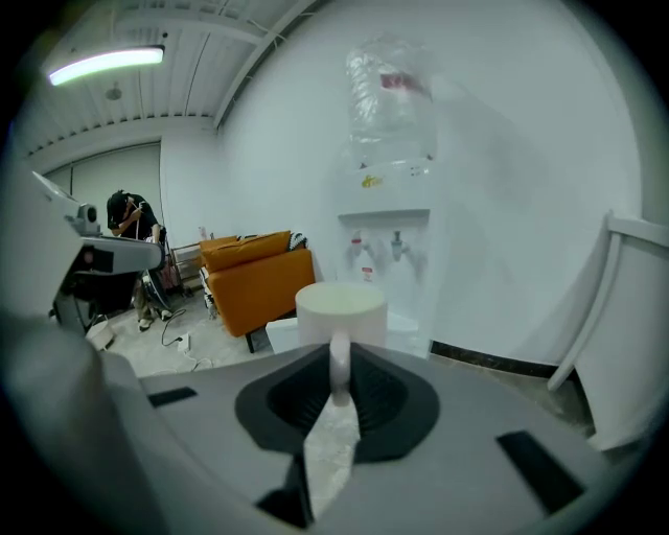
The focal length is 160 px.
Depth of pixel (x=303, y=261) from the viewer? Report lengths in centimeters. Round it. Somewhere near 113 cm.
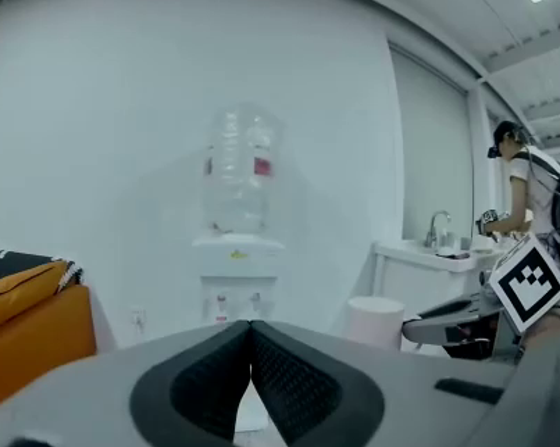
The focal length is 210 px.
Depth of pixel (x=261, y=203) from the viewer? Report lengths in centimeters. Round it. Somewhere near 73 cm.
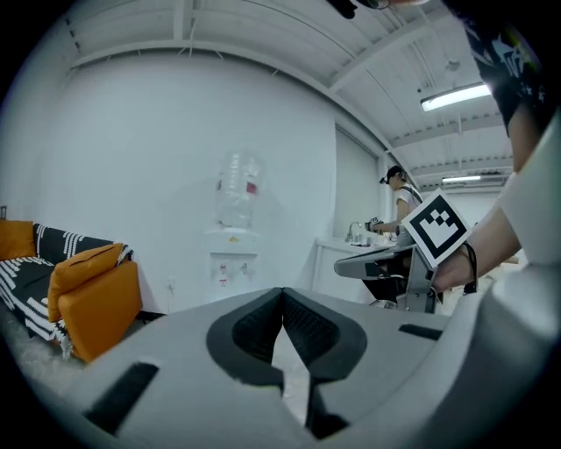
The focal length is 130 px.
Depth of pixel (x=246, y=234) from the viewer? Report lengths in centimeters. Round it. Somewhere near 67 cm.
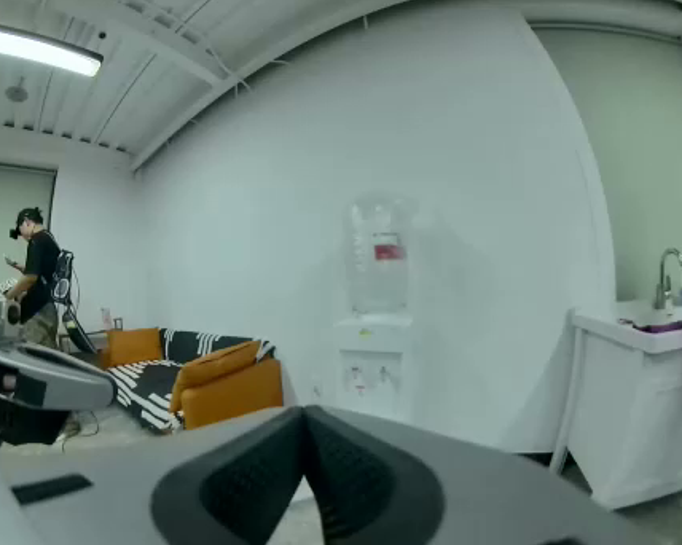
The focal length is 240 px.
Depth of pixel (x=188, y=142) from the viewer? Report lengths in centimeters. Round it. Somewhere near 210 cm.
